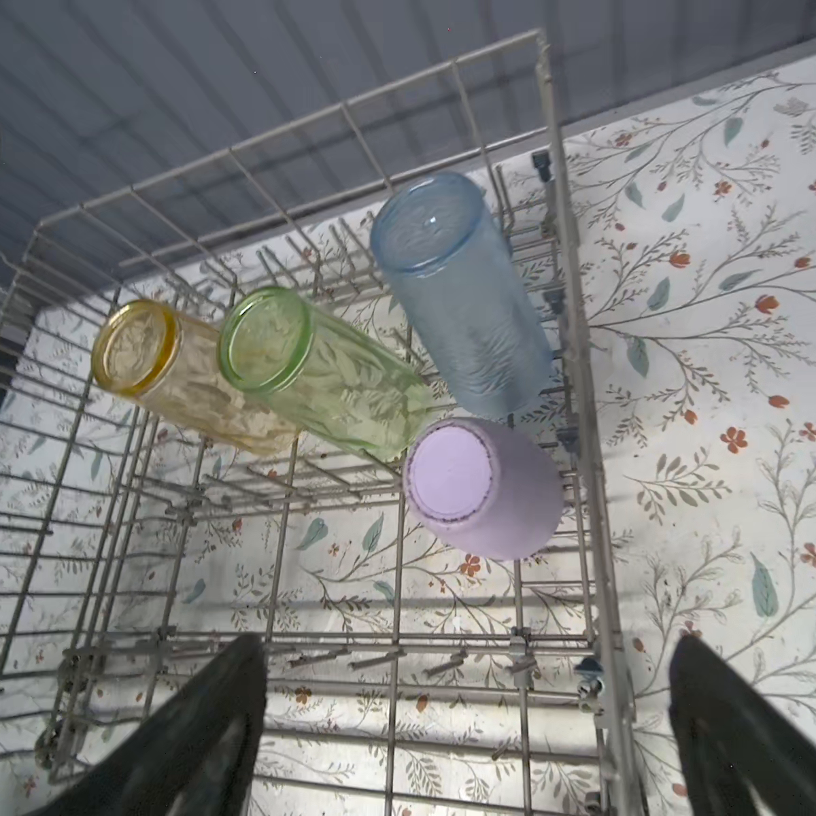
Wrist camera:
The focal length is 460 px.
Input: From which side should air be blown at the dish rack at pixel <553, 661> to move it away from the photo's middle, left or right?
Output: left
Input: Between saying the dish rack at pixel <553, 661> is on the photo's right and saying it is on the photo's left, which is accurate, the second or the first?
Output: the first
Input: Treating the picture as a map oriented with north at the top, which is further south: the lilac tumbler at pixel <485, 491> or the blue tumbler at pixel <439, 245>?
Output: the lilac tumbler
